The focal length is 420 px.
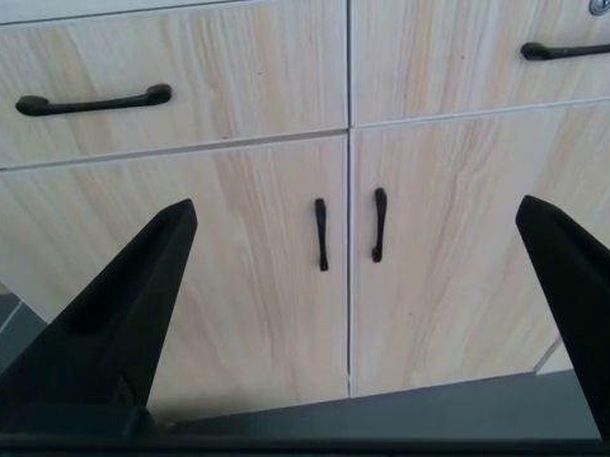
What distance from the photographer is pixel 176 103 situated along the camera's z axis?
375 mm

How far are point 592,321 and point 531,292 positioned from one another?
729 mm

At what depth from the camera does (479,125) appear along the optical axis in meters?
0.421

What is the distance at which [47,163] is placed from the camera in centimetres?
41.5

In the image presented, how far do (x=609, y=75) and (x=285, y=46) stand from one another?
1.043 feet

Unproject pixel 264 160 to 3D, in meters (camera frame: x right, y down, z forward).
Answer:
(-0.040, -0.071, 0.436)

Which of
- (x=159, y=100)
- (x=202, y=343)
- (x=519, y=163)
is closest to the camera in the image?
(x=159, y=100)

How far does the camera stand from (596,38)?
358mm

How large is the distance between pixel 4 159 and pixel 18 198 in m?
0.056

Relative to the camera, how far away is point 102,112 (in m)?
0.376

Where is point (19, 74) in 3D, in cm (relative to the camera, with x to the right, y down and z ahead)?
(-22.5, -12.3, 34.3)

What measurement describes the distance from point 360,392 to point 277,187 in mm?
698

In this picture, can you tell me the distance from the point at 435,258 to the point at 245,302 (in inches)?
11.74

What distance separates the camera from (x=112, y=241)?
0.517 m

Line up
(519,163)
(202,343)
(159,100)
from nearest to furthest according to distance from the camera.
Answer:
(159,100) → (519,163) → (202,343)

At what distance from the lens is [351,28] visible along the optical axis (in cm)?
33.3

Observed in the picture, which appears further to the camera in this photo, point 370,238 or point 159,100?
point 370,238

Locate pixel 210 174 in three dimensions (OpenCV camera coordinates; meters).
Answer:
(-0.098, -0.057, 0.443)

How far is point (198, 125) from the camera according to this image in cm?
39.5

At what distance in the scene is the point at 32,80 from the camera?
34.8cm

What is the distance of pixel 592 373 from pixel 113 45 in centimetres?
36.6

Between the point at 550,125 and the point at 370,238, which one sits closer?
the point at 550,125

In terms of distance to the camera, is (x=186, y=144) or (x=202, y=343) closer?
(x=186, y=144)
